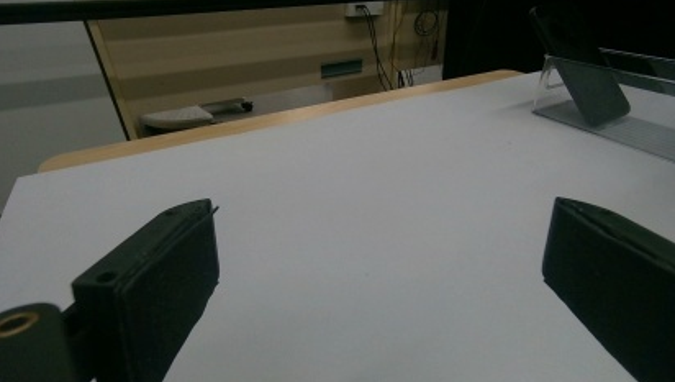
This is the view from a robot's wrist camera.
* **the point at x=113, y=140 distance from viewpoint:** 126.8 cm
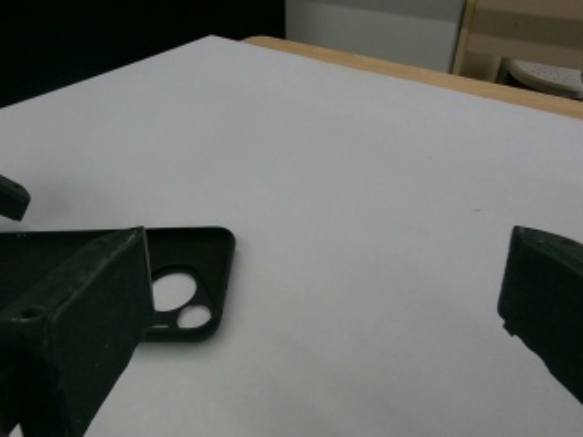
* **the point at x=367, y=306 distance from viewpoint:** 20.9 cm
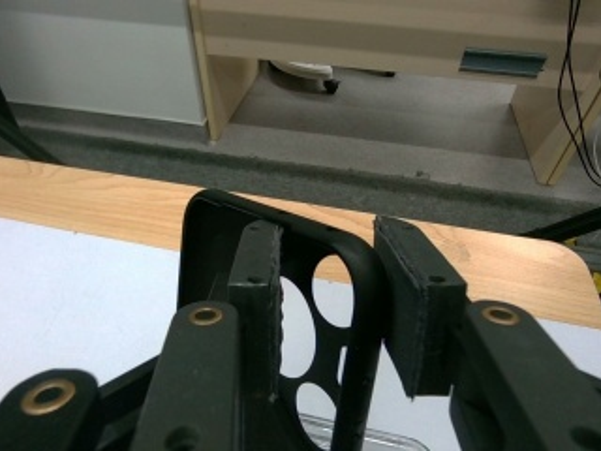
* **the point at x=62, y=160 distance from viewpoint:** 143.3 cm
